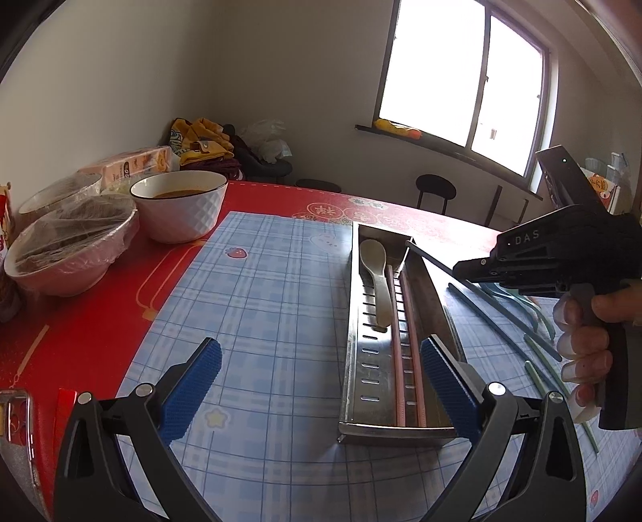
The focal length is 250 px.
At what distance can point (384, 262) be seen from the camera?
31.4 cm

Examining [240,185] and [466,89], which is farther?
[466,89]

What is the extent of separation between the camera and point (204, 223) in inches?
11.71

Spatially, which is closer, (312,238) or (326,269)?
(326,269)

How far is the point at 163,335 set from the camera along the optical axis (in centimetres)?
17.4

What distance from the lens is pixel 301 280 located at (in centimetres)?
27.5

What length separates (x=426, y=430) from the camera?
0.347 feet

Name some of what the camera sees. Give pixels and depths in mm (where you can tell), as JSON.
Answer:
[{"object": "red cloth", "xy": [92, 321]}, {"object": "black stool", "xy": [435, 191], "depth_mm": 1213}, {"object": "white spoon", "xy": [375, 281], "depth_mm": 269}, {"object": "long metal tray", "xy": [361, 341]}, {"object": "bright window", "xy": [462, 76]}]

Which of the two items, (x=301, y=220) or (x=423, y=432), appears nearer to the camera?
(x=423, y=432)

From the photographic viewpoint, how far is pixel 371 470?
0.115m

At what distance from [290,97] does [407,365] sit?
126.1 cm

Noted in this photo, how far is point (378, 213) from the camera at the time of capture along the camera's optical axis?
1.713 feet

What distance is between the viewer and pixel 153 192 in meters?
0.315

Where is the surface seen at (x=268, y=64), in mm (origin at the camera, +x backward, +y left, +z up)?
(-912, 253, 1012)

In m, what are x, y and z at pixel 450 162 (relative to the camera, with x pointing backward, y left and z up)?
(-1.207, -0.768, 0.612)

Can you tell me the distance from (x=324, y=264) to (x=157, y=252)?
220 millimetres

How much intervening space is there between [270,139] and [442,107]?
1076 millimetres

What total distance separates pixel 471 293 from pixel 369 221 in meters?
0.240
